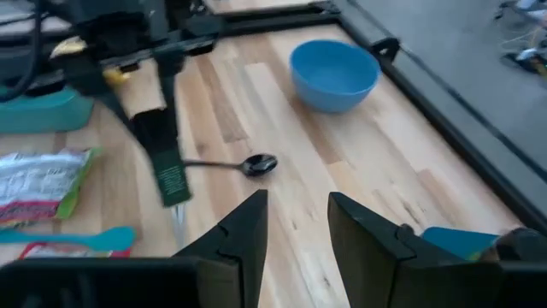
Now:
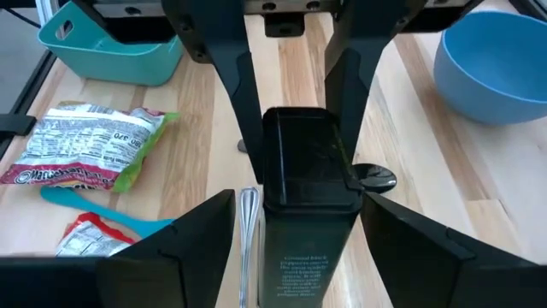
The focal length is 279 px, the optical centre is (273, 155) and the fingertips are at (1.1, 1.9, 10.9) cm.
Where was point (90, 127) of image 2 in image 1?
[23, 170]
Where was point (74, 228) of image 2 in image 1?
[26, 254]
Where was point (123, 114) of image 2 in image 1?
[51, 155]
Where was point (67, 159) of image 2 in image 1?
[7, 200]
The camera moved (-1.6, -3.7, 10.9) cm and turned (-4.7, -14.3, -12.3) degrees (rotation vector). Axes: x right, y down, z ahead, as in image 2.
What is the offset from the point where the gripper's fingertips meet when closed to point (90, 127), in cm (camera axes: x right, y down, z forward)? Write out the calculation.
Match in image 1: (23, 170)
Lens distortion: small
Without the rotation = (23, 170) rotated by (4.7, 14.3, 12.3) degrees = (130, 108)
Shift in x = 130 - 90 = 40 px
Pixels from centre = 130 - 273 = -143 px
Depth = (focal length * move right - pixels from centre * move ahead) / shift = (279 * (-1.6) - (-143) * 10.9) / 40 = (-446.4 - (-1558.7)) / 40 = 1112.3 / 40 = 27.8 cm
Right of the camera ≈ -18.4 cm
Down from the camera ≈ -2.9 cm
Offset = (right, down, depth) - fingertips = (-18.4, -2.9, 27.8) - (1.1, 1.9, 10.9) = (-19.5, -4.8, 16.9) cm
Between the fingers? no
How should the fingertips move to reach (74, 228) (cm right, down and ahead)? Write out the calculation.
Match in image 1: (26, 254)
Lens distortion: small
Without the rotation = (26, 254) rotated by (4.7, 14.3, 12.3) degrees = (122, 177)
Shift in y = 177 - 228 = -51 px
Pixels from centre = 177 - 155 = 22 px
Depth = (focal length * move down - pixels from centre * move ahead) / shift = (279 * (-3.7) - 22 * 10.9) / (-51) = (-1032.3 - 239.8) / (-51) = -1272.1 / (-51) = 24.9 cm
Right of the camera ≈ -17.9 cm
Down from the camera ≈ 6.6 cm
Offset = (right, down, depth) - fingertips = (-17.9, 6.6, 24.9) - (1.1, 1.9, 10.9) = (-19.0, 4.7, 14.0) cm
Between the fingers? no
